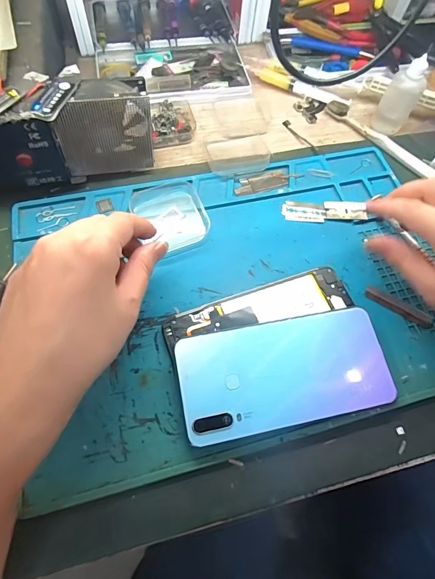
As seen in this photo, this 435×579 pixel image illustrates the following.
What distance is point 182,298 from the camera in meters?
0.30

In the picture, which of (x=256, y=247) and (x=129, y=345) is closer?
(x=129, y=345)

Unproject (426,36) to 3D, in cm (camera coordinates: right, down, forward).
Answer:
(27.7, -33.6, 45.2)

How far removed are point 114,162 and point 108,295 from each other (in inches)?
7.25

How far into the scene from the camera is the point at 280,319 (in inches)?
11.13

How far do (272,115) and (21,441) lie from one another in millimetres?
385

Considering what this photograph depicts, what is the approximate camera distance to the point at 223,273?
0.31 metres

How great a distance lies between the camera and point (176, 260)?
1.015ft

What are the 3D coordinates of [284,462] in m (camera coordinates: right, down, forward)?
(0.046, 0.118, 0.257)

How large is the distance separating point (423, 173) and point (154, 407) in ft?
1.14

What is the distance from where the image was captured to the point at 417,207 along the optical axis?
0.26 metres

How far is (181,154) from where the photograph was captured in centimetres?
36.8

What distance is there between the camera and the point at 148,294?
296 millimetres

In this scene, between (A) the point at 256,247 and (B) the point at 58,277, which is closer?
(B) the point at 58,277

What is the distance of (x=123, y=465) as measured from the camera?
0.25m

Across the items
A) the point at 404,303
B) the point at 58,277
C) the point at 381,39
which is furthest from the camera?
the point at 381,39

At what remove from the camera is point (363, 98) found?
0.42m

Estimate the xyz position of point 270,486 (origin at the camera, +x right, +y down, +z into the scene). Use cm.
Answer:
(3.5, 13.1, 25.2)

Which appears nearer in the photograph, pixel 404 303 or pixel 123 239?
pixel 123 239

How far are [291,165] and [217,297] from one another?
166 millimetres

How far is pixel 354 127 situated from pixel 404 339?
0.804 ft

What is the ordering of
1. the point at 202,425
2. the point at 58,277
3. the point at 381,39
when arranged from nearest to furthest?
the point at 58,277
the point at 202,425
the point at 381,39

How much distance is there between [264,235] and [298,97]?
201 mm
